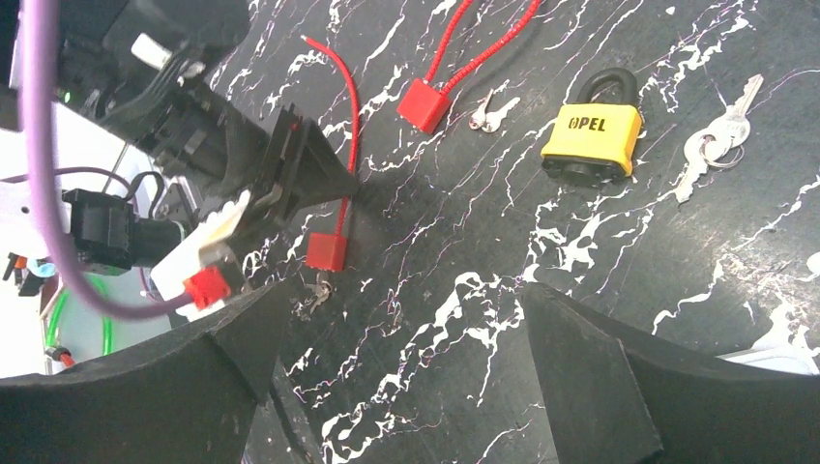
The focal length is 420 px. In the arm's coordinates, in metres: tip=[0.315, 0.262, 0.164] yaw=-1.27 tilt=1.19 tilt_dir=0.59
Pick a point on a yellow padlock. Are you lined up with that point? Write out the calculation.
Yellow padlock: pixel (588, 150)
Going straight down, the gripper lands at: (542, 307)
Offset right in the image ≈ 0.044 m
Offset up in the image ≈ 0.083 m
Image right, in the arm's axes = (cos(yaw), sin(yaw)) = (cos(-1.27), sin(-1.27)) = (0.296, -0.955)
Image up, in the arm's axes = (-sin(yaw), cos(yaw)) = (0.955, 0.296)
Move = offset right × image right + offset up × image up = 0.044 × (0.296, -0.955) + 0.083 × (0.955, 0.296) = (0.092, -0.017) m
New position = tip + move = (0.315, 0.262) + (0.092, -0.017) = (0.407, 0.245) m
Distance to move = √(0.092² + (-0.017)²) = 0.094 m
Lined up (within 0.02 m)? 0.094 ≥ 0.02, so no
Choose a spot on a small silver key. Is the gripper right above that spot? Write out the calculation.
Small silver key: pixel (730, 125)
Going straight down, the gripper lands at: (542, 307)
Offset right in the image ≈ 0.110 m
Offset up in the image ≈ 0.089 m
Image right, in the arm's axes = (cos(yaw), sin(yaw)) = (cos(-1.27), sin(-1.27)) = (0.296, -0.955)
Image up, in the arm's axes = (-sin(yaw), cos(yaw)) = (0.955, 0.296)
Move = offset right × image right + offset up × image up = 0.110 × (0.296, -0.955) + 0.089 × (0.955, 0.296) = (0.118, -0.079) m
New position = tip + move = (0.315, 0.262) + (0.118, -0.079) = (0.433, 0.183) m
Distance to move = √(0.118² + (-0.079)²) = 0.142 m
Lined up (within 0.02 m)? 0.142 ≥ 0.02, so no
